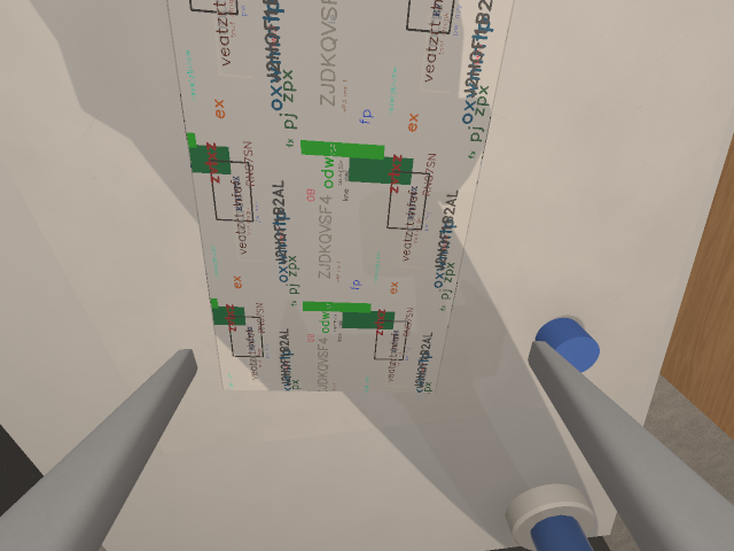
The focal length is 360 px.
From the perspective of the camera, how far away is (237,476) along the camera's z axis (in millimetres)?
363

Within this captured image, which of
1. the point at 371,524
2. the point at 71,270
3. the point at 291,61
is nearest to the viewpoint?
the point at 291,61

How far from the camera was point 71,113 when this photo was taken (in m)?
0.21

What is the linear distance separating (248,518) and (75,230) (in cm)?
33.6

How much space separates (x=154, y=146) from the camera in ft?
0.72

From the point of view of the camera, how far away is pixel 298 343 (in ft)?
0.63

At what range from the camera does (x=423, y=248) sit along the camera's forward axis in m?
0.17

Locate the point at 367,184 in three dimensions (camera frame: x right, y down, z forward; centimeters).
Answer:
(0.0, -3.9, 15.6)

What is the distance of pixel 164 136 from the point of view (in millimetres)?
218

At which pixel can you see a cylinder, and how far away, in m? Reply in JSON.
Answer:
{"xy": [570, 342], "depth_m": 0.271}

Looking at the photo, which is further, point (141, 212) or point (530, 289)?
point (530, 289)

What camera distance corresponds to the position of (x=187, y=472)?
0.36 m

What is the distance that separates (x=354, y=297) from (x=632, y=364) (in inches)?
11.13

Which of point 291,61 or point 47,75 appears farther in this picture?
point 47,75

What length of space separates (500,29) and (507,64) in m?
0.09

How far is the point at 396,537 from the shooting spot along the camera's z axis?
0.42 metres

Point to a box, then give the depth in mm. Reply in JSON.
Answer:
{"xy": [335, 179], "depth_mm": 155}

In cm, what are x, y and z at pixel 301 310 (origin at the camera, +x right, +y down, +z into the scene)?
(-3.3, 1.8, 18.3)

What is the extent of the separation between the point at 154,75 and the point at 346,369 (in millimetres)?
195
